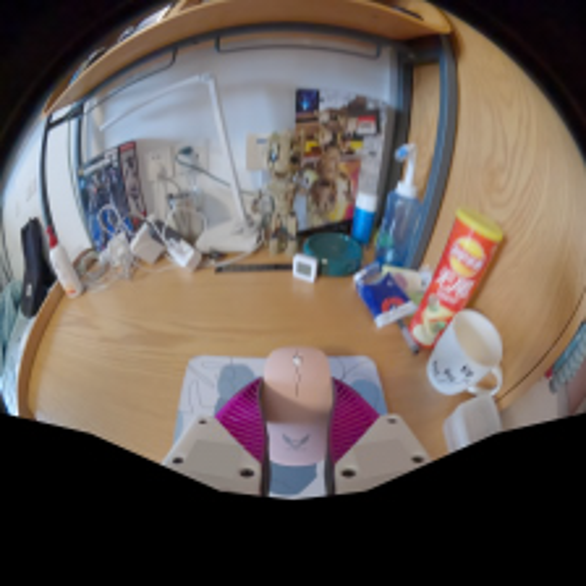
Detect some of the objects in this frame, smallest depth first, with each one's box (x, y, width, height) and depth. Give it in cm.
1. red chip canister: [408, 209, 94, 139]; 20.1 cm
2. white mug: [426, 309, 76, 86]; 24.9 cm
3. mouse pad: [173, 356, 214, 144]; 27.2 cm
4. blue tissue pack: [353, 262, 63, 65]; 37.2 cm
5. clear blue pump bottle: [377, 144, 44, 123]; 37.5 cm
6. small white digital clock: [293, 254, 26, 29]; 42.3 cm
7. white power adapter: [167, 238, 34, 34]; 42.5 cm
8. white power adapter: [131, 222, 34, 42]; 43.0 cm
9. white power adapter: [107, 233, 26, 44]; 44.1 cm
10. blue bottle: [351, 191, 26, 55]; 45.7 cm
11. green round container: [303, 233, 61, 44]; 45.9 cm
12. white desk lamp: [99, 73, 160, 181]; 52.1 cm

